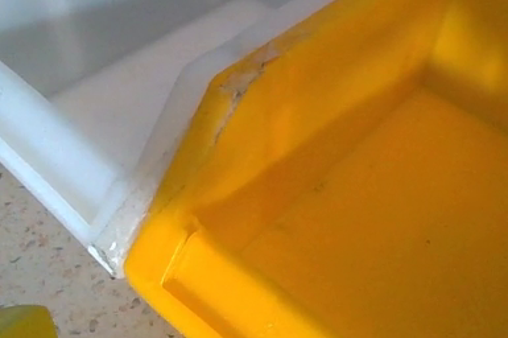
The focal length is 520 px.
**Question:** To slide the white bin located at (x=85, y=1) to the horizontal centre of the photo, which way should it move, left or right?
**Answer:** Right

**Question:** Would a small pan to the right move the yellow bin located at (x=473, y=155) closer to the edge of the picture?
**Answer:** No

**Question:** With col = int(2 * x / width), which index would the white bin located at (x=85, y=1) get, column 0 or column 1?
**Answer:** Column 0

